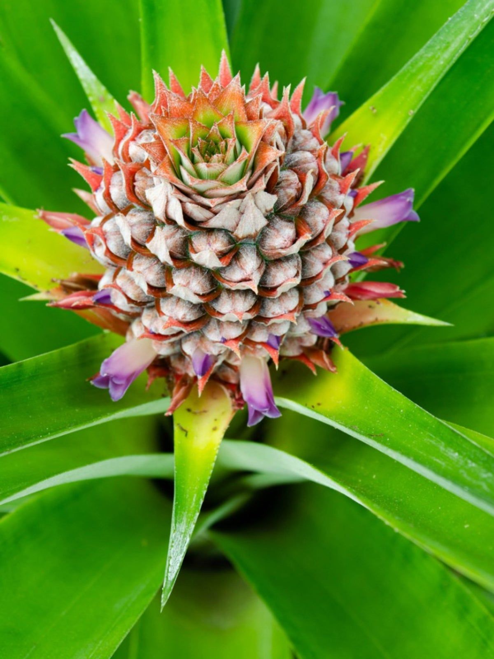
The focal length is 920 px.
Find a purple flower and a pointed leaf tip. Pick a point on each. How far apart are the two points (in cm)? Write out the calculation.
Purple flower: at (257, 389), depth ~ 24.0 cm
Pointed leaf tip: at (193, 466), depth ~ 22.6 cm
Offset across the image ~ 2.4 cm
Depth offset = 24.0 - 22.6 = 1.4 cm
Distance = sqrt(offset across the image**2 + depth offset**2) = sqrt(2.4**2 + 1.4**2) = 2.8 cm
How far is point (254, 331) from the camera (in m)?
0.233
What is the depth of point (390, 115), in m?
0.252
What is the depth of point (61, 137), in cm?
29.8
